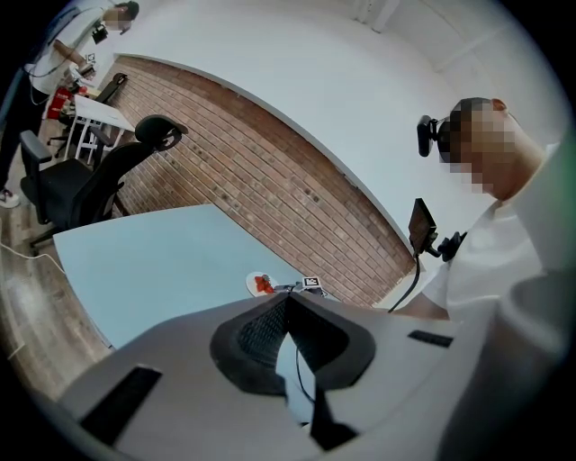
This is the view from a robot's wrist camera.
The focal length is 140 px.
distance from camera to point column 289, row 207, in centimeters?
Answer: Somewhere near 83.9cm.
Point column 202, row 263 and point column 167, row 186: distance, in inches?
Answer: About 33.4in apart.
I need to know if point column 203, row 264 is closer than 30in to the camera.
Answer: yes
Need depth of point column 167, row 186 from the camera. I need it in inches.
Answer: Around 31.8in.
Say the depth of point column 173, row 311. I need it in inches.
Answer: That's 8.9in.
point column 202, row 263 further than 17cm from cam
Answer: yes
